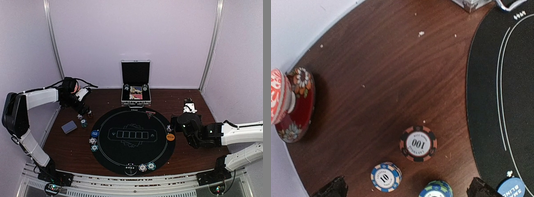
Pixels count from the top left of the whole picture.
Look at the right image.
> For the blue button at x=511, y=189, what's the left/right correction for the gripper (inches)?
5.8 inches to the right.
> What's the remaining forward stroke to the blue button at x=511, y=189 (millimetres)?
~32 millimetres.
